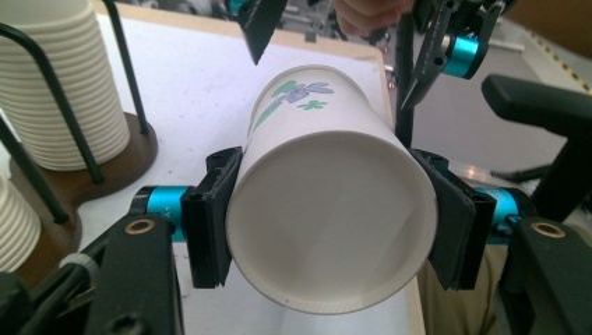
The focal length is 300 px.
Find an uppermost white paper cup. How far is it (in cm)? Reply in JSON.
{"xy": [331, 218], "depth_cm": 7.9}
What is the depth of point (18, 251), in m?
0.175
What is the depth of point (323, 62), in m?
0.466
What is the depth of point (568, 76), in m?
2.060
